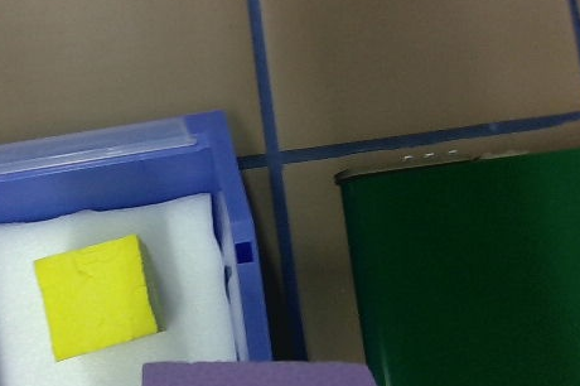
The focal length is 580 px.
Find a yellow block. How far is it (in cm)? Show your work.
Position in the image: (93, 285)
Edge pixels: (45, 310), (146, 284)
Size in the image = sqrt((146 - 45)^2 + (310 - 284)^2) = 104 px
True size: about 5.9 cm
Distance from the camera = focal length * true size / size in the image = 580 * 5.9 / 104 = 32.9 cm
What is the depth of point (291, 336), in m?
0.415
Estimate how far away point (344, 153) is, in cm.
43.1
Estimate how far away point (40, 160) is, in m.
0.364
